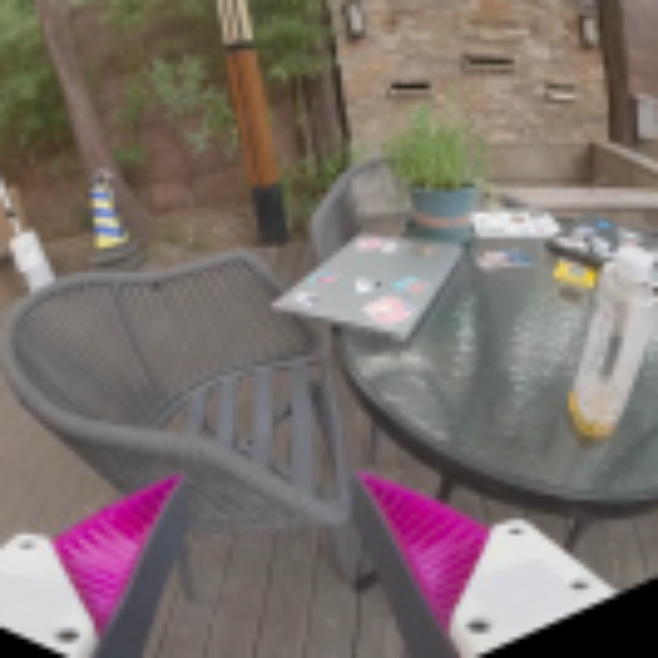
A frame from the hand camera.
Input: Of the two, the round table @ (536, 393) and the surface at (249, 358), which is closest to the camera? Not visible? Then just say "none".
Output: round table @ (536, 393)
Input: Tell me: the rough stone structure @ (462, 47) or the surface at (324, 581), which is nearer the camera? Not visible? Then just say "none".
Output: surface at (324, 581)
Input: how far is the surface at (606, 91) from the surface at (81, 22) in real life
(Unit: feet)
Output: 14.8
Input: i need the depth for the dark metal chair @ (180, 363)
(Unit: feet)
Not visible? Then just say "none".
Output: 3.3
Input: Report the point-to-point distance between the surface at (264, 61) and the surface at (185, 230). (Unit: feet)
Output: 5.1
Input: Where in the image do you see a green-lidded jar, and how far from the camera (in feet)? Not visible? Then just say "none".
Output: none
